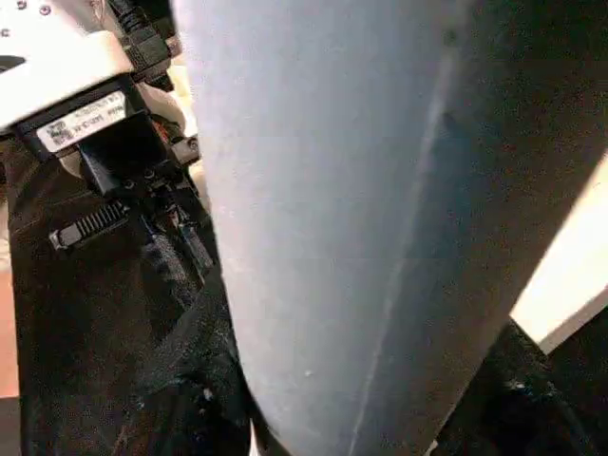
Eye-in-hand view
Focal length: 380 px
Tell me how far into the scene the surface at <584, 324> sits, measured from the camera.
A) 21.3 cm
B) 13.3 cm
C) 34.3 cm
A) 21.3 cm
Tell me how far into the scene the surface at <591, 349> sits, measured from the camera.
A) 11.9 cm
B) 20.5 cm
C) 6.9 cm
B) 20.5 cm
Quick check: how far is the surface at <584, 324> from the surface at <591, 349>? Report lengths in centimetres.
1.4 cm
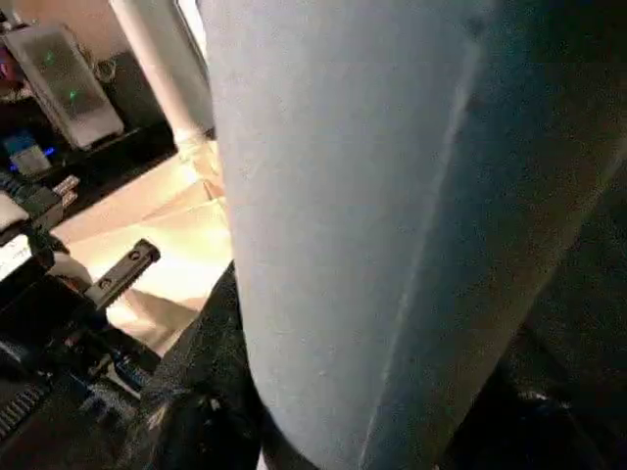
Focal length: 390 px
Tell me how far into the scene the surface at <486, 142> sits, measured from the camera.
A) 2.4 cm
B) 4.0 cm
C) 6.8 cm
B) 4.0 cm
